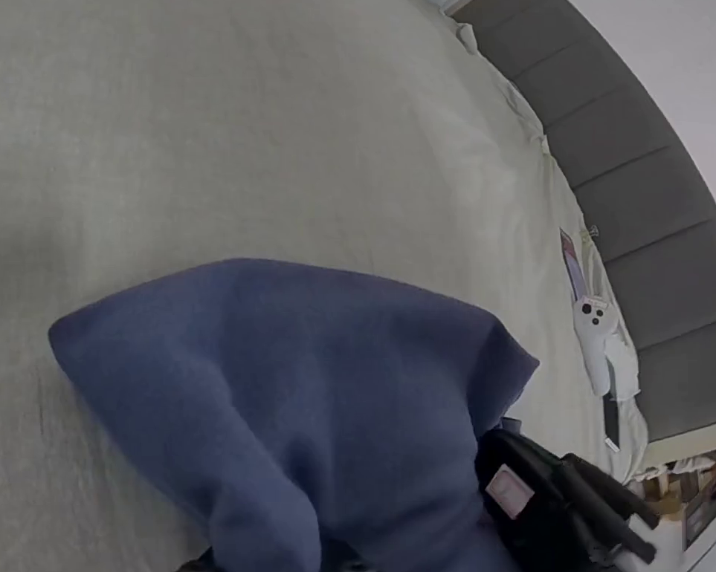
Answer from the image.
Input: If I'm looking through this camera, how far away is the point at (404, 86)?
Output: I'd estimate 381 mm.
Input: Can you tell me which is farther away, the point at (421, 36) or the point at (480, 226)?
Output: the point at (421, 36)
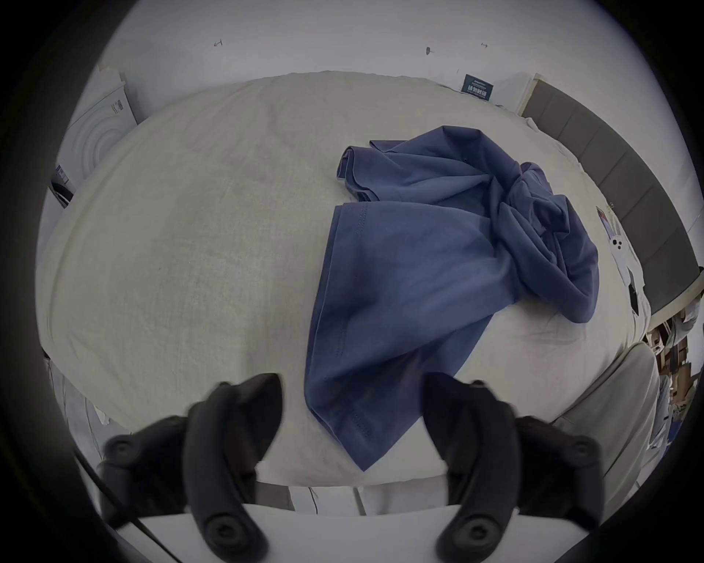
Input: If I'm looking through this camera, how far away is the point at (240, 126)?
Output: I'd estimate 253 mm.
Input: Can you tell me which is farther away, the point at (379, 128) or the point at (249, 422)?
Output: the point at (379, 128)
